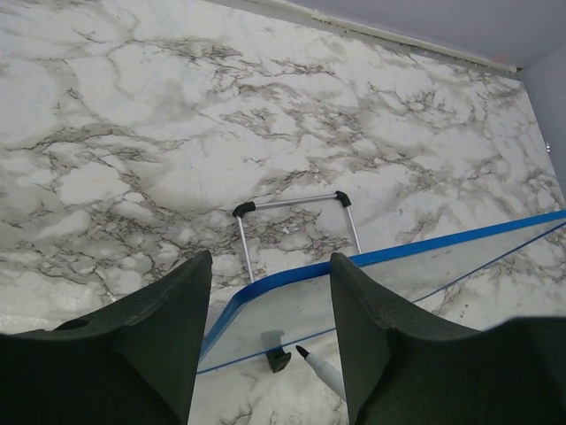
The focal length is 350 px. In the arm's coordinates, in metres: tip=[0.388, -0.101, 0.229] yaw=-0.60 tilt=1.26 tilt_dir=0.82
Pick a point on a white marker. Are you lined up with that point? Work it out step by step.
White marker: at (325, 371)
Going straight down, the gripper lands at: (183, 306)
Gap right in the image: about 0.034 m
Gap up in the image: about -0.046 m
Image right, in the arm's axes = (cos(yaw), sin(yaw)) = (cos(-0.60), sin(-0.60)) = (0.825, -0.565)
Image up, in the arm's axes = (-sin(yaw), cos(yaw)) = (0.565, 0.825)
Move = gap right * image right + gap up * image up = 0.034 * (0.825, -0.565) + (-0.046) * (0.565, 0.825) = (0.002, -0.057) m
New position = tip + move = (0.388, -0.101) + (0.002, -0.057) = (0.390, -0.158) m
Length of the move = sqrt(0.002^2 + (-0.057)^2) = 0.057 m
Lined up (within 0.02 m)? 0.057 >= 0.02, so no
